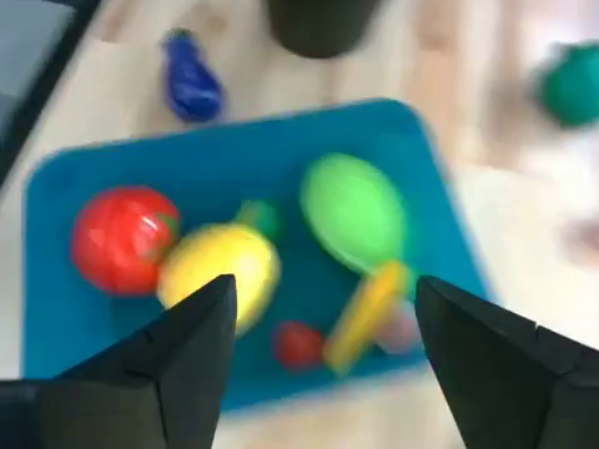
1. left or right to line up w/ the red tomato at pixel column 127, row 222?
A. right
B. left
B
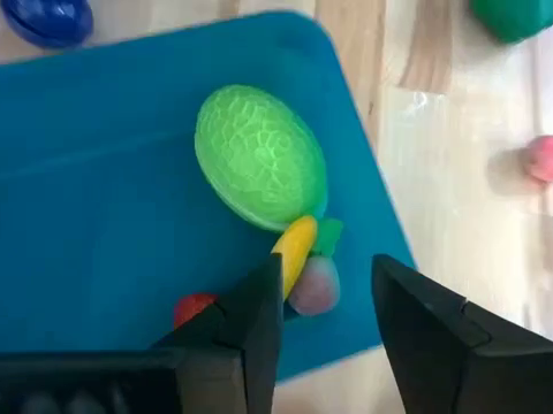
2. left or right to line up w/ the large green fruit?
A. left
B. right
A
